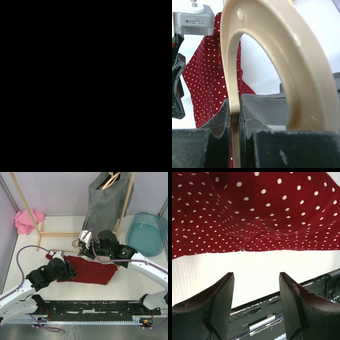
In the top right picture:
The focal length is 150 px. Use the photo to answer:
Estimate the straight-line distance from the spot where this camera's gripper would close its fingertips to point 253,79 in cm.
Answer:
29.3

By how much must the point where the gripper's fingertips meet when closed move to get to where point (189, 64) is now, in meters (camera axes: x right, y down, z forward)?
(-0.143, -0.066, 0.206)

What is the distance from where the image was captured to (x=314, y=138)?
0.035m

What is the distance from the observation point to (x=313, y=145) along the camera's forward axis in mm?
34

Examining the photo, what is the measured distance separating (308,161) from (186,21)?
0.508 ft

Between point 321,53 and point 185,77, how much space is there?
36.0 cm

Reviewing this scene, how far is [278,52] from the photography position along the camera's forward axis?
75 mm

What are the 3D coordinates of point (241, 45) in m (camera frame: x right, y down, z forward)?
(-0.044, -0.118, 0.463)

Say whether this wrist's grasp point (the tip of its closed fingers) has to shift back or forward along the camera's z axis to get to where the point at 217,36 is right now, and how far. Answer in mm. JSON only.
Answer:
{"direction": "forward", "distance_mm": 147}

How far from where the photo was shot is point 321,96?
6.6 cm

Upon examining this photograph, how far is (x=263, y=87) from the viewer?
0.440 meters

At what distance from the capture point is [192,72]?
0.349 m

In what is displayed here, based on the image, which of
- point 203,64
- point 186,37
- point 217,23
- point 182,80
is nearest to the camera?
point 217,23

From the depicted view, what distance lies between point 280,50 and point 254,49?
407 millimetres

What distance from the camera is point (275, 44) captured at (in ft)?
0.245

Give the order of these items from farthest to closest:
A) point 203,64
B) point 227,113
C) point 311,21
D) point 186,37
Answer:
point 311,21
point 186,37
point 203,64
point 227,113

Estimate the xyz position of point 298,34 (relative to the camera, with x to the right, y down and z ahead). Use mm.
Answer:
(16, -20, 62)

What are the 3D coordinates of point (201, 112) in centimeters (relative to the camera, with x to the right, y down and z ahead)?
(-12.8, 6.6, 33.9)

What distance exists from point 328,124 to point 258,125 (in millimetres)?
33

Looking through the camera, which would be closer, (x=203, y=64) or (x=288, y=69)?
(x=288, y=69)

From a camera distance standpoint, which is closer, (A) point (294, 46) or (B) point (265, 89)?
(A) point (294, 46)

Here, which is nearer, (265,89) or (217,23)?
(217,23)

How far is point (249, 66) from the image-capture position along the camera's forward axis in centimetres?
44.9

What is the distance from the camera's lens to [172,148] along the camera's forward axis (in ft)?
0.098

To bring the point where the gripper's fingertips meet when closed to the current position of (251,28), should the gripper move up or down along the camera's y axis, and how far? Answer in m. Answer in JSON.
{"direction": "up", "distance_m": 0.048}

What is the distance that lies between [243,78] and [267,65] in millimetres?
85

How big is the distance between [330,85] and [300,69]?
0.043 ft
